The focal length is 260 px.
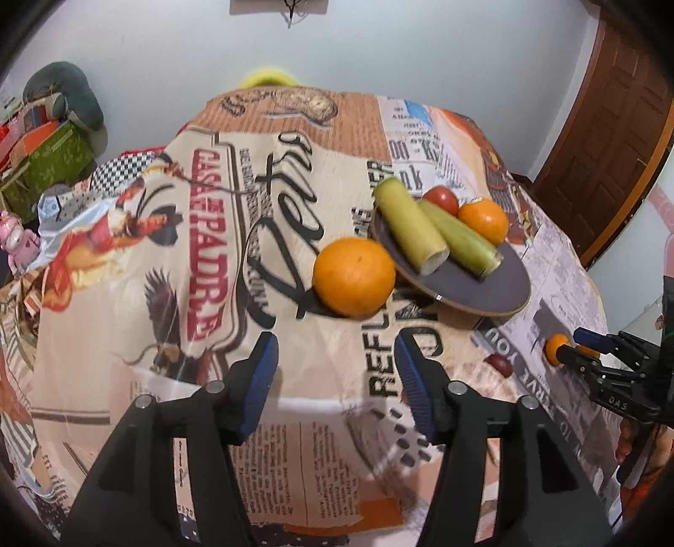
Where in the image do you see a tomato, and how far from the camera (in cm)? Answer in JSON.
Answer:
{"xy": [441, 200], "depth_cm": 27.6}

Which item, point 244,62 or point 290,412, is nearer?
point 290,412

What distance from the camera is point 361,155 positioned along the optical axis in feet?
1.215

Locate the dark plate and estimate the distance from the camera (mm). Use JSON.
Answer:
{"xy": [476, 286], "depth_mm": 237}

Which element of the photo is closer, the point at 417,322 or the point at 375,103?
the point at 417,322

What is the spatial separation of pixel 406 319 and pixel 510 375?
0.113 meters

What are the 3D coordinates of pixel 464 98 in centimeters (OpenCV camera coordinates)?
(73.7, -101.0, 113.1)

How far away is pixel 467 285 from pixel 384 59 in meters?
1.242

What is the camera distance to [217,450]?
4.8cm

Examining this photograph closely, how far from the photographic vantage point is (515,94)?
3.564 feet

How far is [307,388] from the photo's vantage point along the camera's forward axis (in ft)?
0.541

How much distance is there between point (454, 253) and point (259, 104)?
375 millimetres

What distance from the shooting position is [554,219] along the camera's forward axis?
1.523 metres

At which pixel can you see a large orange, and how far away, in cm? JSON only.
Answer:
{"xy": [354, 276], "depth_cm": 18.3}

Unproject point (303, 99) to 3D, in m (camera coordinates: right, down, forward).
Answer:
(-0.065, -0.326, 0.411)

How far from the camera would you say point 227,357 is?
16.2cm

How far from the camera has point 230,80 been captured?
2.819 ft

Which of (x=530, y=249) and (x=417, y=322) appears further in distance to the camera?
(x=530, y=249)

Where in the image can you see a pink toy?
(19,242)

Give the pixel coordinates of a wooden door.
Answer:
(611, 126)

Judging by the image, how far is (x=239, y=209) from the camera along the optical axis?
0.256 m

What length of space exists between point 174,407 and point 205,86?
4.252 feet
